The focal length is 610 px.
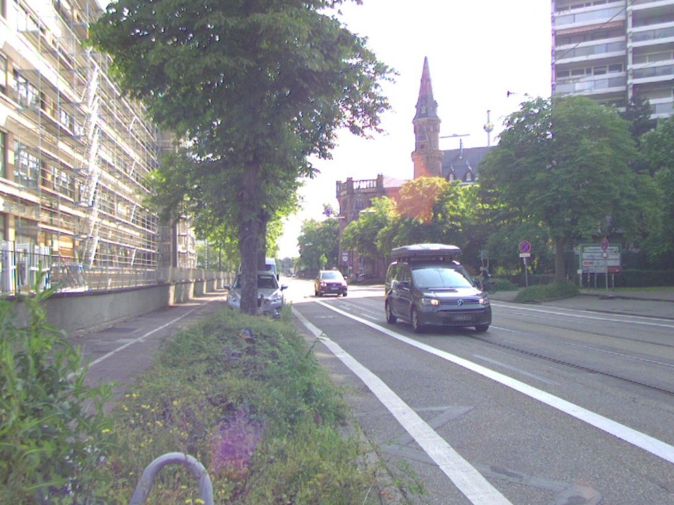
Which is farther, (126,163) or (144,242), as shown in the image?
(144,242)

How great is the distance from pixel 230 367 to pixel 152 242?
68.4 metres

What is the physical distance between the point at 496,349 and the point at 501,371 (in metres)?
2.73

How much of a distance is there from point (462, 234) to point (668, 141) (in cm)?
2140

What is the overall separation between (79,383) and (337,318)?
14.1 meters

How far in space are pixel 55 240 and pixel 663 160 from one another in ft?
126

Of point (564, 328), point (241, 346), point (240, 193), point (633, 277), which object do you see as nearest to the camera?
point (241, 346)

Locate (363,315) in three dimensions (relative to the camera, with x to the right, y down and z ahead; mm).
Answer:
(915, 2186, 22296)

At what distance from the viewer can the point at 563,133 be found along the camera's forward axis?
1249 inches

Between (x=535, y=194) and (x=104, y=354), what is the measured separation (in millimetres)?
25666

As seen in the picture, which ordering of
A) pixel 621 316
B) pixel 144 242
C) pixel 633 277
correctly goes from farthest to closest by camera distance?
pixel 144 242 > pixel 633 277 > pixel 621 316

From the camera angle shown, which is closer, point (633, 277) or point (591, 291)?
point (591, 291)

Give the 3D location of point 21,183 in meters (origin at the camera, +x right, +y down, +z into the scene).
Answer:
(-19.67, -4.19, 36.69)

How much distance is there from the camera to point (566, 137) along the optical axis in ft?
106

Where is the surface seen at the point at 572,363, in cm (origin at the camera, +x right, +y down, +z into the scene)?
(362, 168, 987)

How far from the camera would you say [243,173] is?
12.0 metres

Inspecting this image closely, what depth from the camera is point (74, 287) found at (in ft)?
44.9

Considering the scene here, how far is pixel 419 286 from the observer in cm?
1677

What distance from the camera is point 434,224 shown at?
57255mm

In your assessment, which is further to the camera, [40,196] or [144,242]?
[144,242]

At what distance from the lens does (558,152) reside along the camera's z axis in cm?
3235

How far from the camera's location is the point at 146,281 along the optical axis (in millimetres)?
22743

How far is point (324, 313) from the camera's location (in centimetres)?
2447
